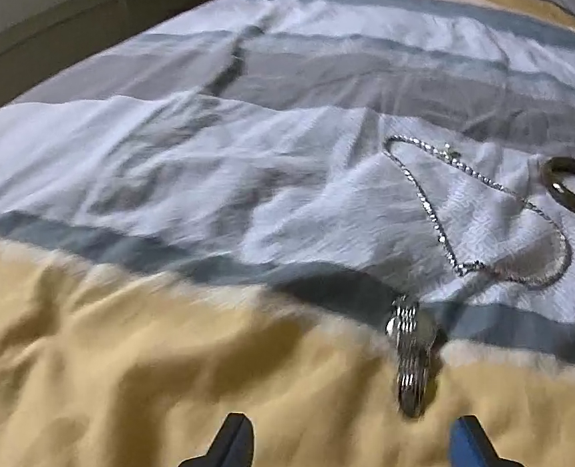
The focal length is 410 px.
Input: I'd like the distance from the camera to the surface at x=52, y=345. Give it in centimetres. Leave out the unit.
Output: 18.0
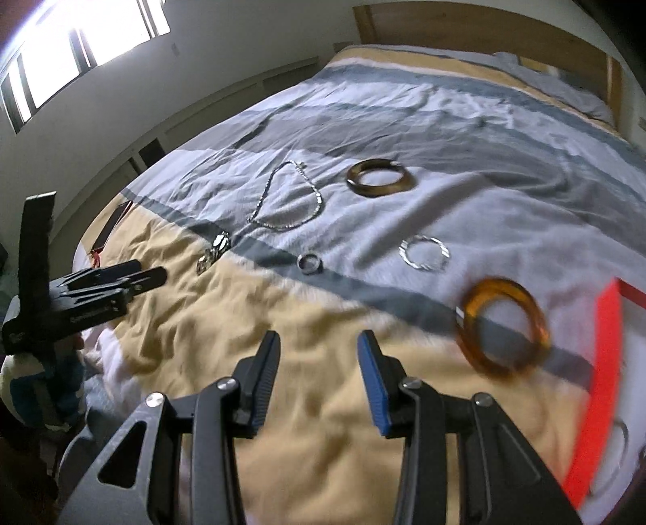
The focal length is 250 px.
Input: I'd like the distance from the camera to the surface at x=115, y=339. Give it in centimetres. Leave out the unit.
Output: 22.3
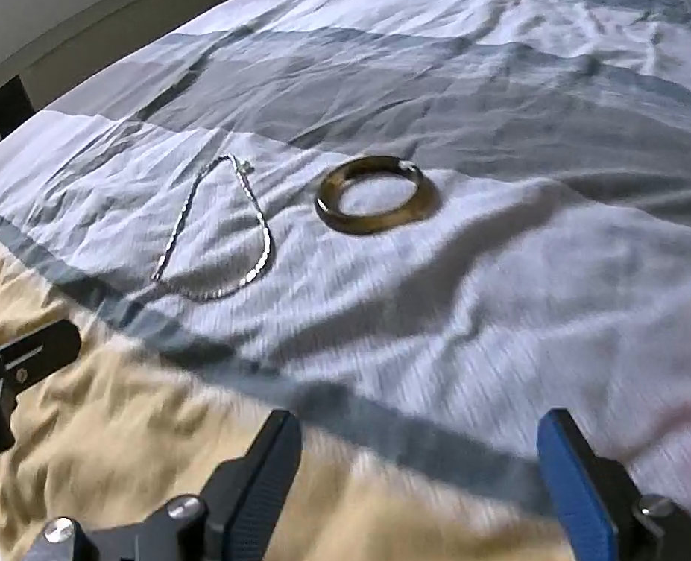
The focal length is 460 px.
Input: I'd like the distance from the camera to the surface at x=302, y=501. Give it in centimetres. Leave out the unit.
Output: 18.2
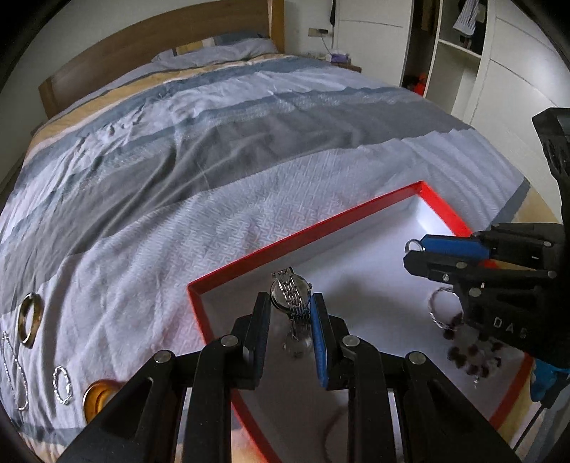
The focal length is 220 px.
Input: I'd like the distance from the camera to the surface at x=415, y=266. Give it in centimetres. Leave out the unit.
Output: 13.5
